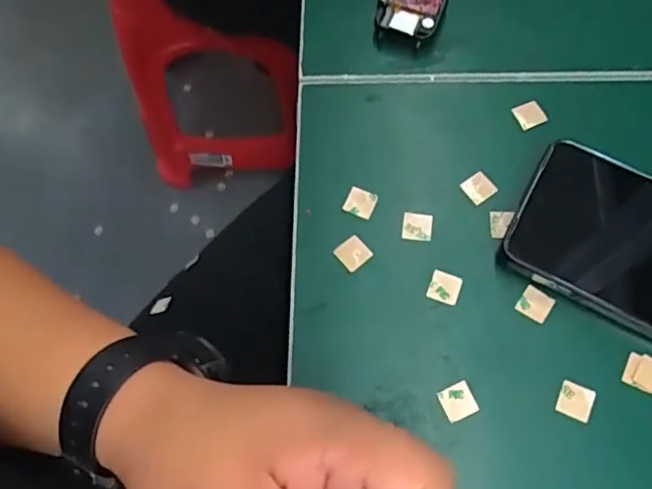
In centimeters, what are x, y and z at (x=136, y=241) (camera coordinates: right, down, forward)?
(-49.9, -0.7, 157.4)

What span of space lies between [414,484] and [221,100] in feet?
3.698

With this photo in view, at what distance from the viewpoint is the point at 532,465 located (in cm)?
26.1

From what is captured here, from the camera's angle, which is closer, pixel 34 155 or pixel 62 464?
pixel 62 464

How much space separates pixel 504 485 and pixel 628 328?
9.7 cm

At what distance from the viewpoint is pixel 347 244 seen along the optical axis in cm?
30.7

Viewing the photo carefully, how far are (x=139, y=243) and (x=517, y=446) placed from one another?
144.4cm

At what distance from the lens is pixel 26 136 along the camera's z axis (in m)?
1.527

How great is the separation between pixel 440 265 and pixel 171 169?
0.900 m

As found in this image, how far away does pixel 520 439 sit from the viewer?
0.873ft

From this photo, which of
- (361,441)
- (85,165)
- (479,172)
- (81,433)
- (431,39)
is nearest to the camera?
(361,441)

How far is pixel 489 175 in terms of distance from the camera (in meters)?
0.320

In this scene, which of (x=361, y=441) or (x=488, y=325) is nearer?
(x=361, y=441)

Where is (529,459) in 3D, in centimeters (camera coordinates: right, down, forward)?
(9.3, 9.8, 26.2)

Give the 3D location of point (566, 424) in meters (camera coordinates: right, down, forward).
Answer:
(0.112, 0.084, 0.267)

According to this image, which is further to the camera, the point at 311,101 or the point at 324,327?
the point at 311,101

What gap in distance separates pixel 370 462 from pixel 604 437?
0.131 metres

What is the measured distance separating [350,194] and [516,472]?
0.160 metres

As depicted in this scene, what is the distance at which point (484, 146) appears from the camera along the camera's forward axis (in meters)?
0.324

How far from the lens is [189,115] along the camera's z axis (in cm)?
129.6

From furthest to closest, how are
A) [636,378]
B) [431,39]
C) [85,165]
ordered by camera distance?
[85,165] > [431,39] > [636,378]

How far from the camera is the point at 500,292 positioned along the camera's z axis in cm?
29.3

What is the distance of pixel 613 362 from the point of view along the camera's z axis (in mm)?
275
